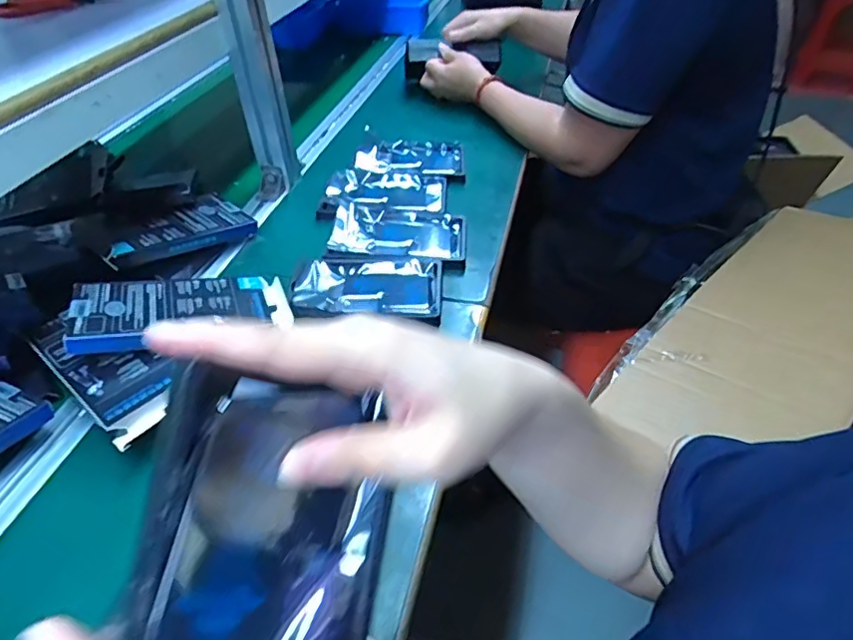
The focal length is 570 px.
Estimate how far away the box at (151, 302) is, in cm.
53.3
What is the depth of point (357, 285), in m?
0.594
